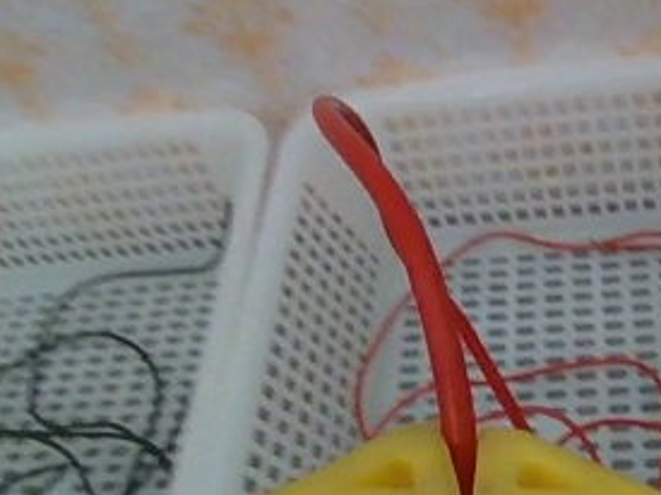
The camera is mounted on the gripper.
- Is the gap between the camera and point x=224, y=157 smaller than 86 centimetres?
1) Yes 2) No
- 1)
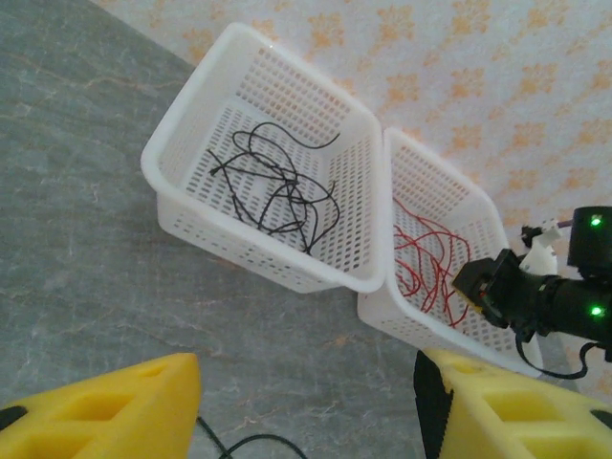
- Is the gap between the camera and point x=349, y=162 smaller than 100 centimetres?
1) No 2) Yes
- 2)
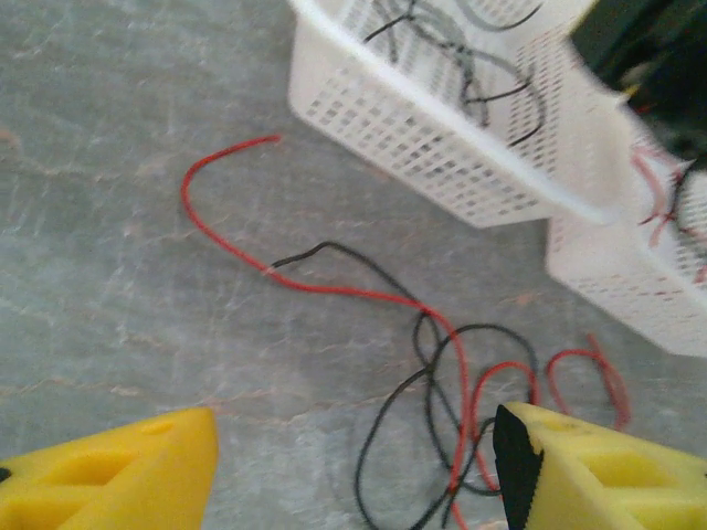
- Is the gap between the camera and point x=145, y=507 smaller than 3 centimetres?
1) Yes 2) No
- 2)
